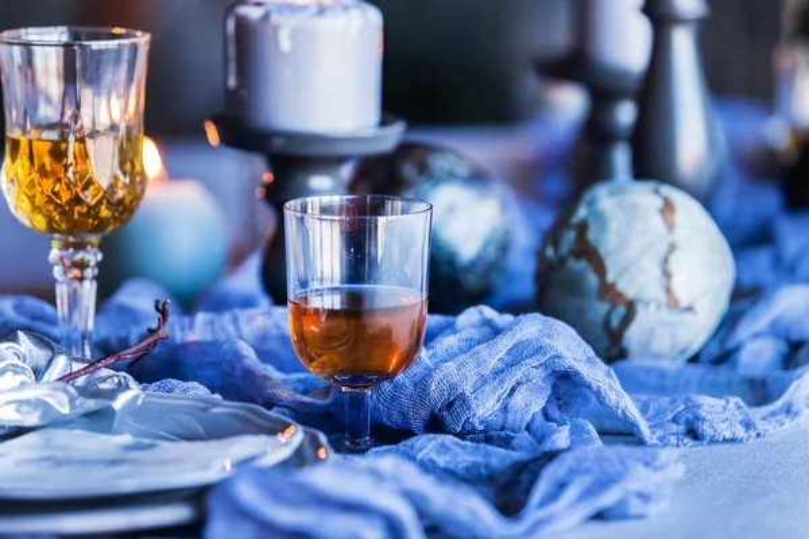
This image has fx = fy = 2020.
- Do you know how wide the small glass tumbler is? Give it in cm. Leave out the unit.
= 6
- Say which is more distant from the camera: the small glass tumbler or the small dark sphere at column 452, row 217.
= small dark sphere
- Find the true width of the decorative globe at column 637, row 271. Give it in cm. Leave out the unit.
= 10
